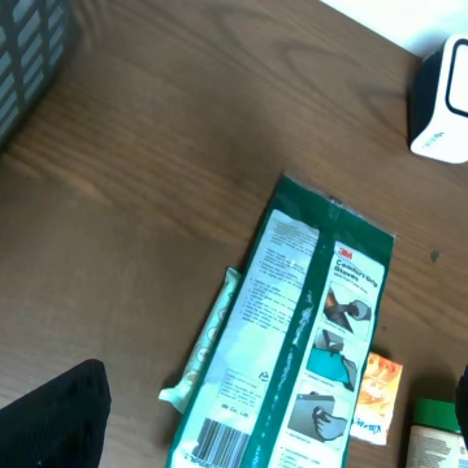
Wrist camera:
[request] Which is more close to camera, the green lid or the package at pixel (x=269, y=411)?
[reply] The package
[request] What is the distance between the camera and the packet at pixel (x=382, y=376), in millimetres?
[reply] About 391 mm
